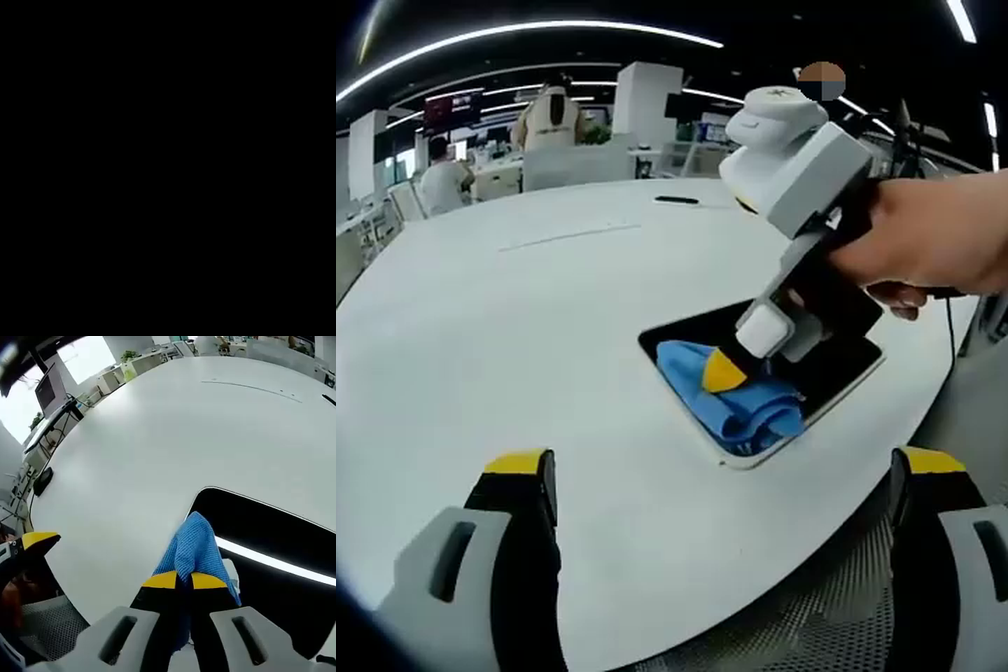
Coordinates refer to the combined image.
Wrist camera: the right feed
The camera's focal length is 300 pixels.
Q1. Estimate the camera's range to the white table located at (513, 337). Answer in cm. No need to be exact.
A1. Approximately 32 centimetres.

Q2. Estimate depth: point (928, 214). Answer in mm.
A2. The camera is 85 millimetres from point (928, 214).

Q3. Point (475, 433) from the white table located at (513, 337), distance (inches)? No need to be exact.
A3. Roughly 5 inches in a straight line.

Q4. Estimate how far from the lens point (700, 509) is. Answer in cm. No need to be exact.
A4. Approximately 17 centimetres.

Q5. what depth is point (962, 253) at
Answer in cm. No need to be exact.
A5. Maybe 8 centimetres.

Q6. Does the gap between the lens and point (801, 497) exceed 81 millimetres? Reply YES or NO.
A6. YES.

